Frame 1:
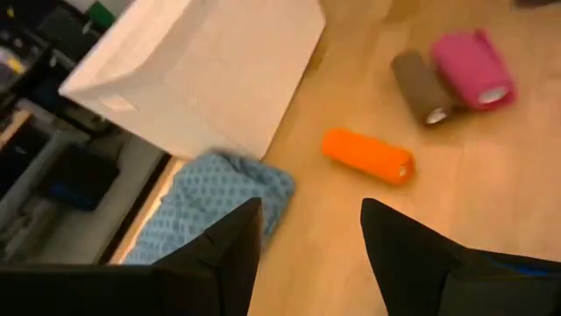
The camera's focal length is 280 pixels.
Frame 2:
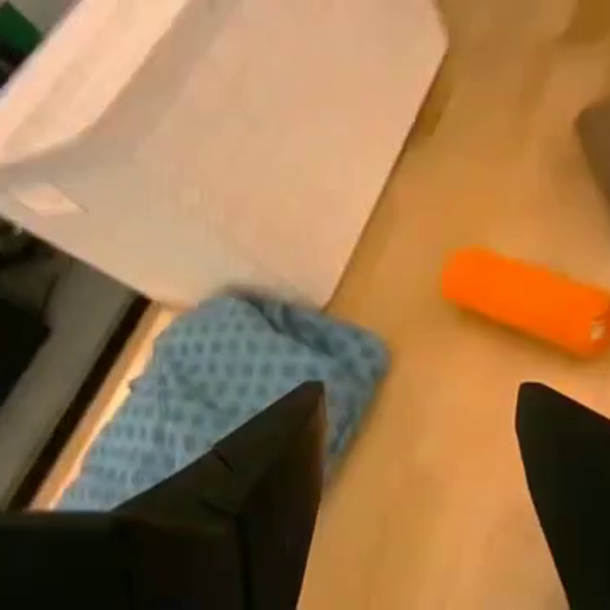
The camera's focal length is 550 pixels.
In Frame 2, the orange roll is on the right.
